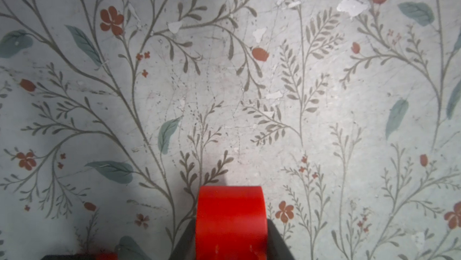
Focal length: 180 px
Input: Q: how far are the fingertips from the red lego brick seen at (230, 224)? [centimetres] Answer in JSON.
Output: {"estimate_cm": 1.9}
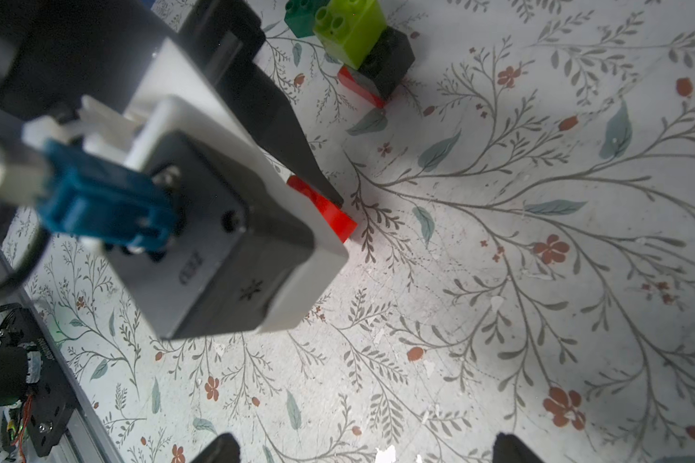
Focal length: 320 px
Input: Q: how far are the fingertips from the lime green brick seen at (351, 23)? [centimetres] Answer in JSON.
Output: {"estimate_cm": 20.9}
